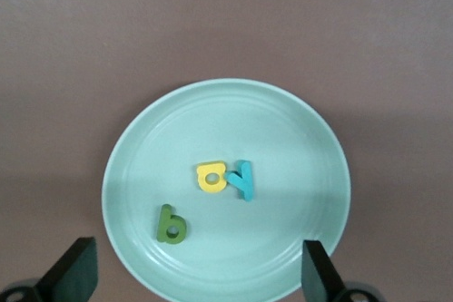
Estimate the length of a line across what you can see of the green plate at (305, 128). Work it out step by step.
Real size ≈ 19.6 cm
Opposite edges: (141, 282), (309, 106)
Size in pixels = sqrt((309 - 141)^2 + (282 - 106)^2) = 243 px
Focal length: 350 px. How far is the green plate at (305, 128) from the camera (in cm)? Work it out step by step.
Depth = focal length * real size / size in pixels = 350 * 19.6 / 243 = 28.2 cm
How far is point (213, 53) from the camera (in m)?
0.28
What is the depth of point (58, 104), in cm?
28.2
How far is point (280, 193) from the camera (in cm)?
30.3
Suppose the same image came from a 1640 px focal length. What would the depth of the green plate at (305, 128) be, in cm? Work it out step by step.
Depth = focal length * real size / size in pixels = 1640 * 19.6 / 243 = 132.3 cm
